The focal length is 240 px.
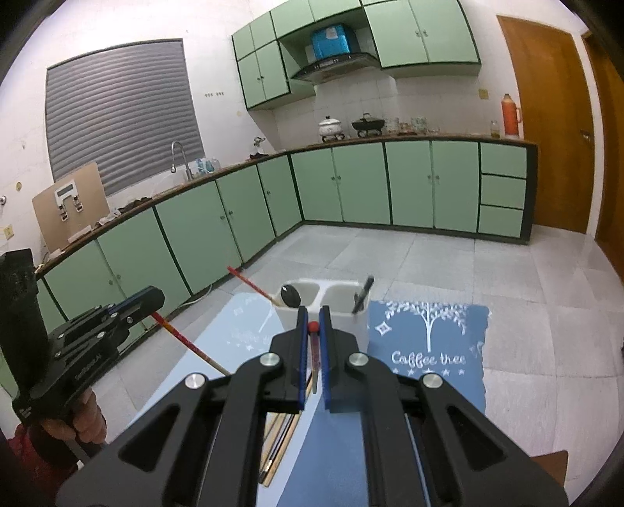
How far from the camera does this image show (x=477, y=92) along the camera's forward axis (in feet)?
4.30

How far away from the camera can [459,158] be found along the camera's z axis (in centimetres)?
133.4

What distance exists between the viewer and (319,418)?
0.29 m

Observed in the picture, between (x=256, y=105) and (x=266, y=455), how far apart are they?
2729 millimetres

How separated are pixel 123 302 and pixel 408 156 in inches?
71.52

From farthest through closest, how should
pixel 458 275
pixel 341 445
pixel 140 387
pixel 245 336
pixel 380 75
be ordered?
pixel 380 75, pixel 458 275, pixel 140 387, pixel 245 336, pixel 341 445

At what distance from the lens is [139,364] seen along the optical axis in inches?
41.53

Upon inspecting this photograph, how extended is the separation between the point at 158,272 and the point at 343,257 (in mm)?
1292

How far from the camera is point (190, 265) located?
1.48 meters

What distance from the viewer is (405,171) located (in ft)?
5.33

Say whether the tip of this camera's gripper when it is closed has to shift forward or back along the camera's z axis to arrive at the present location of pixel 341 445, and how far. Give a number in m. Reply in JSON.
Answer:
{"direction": "forward", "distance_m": 0.120}

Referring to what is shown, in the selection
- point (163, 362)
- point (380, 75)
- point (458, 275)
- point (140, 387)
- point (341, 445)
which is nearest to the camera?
point (341, 445)

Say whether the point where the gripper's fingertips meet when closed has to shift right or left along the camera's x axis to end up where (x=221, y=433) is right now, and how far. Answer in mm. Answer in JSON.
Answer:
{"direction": "left", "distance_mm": 24}

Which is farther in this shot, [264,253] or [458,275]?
[264,253]

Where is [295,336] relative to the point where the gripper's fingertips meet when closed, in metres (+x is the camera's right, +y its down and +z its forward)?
(-0.008, -0.003, -0.034)

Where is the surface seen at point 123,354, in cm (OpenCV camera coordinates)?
(-127.4, 66.7, 112.7)

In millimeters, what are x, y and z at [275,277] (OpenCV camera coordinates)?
(-267, 156, 1672)

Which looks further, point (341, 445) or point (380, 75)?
point (380, 75)

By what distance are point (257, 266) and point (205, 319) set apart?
2.114ft

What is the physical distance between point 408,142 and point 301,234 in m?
1.26

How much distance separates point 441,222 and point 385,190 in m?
0.52

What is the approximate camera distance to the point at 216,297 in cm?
157.0

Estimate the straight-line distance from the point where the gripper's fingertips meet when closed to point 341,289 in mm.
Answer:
259

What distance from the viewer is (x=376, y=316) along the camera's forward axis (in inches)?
18.16

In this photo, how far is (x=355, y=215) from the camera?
2085mm

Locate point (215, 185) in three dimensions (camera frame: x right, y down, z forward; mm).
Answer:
(-683, -492, 1528)

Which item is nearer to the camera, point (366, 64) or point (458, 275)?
point (458, 275)
